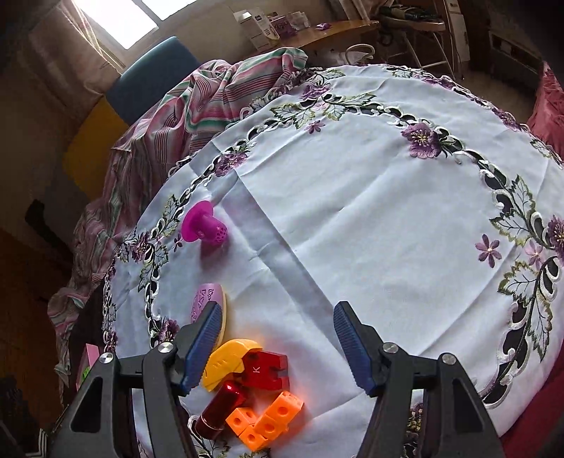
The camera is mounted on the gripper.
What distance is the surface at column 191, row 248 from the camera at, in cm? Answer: 28.3
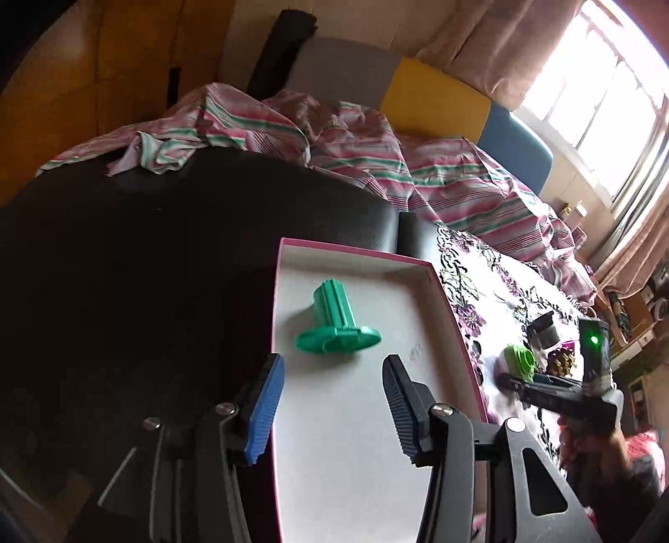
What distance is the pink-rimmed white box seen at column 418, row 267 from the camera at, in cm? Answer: 30.5
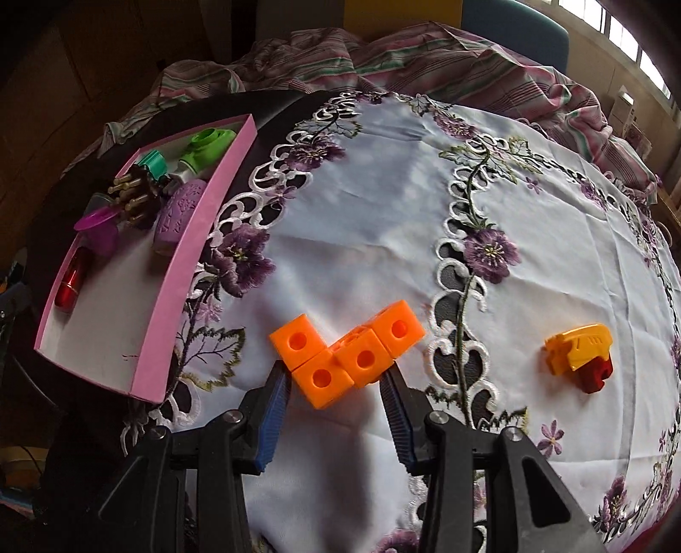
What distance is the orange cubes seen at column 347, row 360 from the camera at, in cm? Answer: 10.7
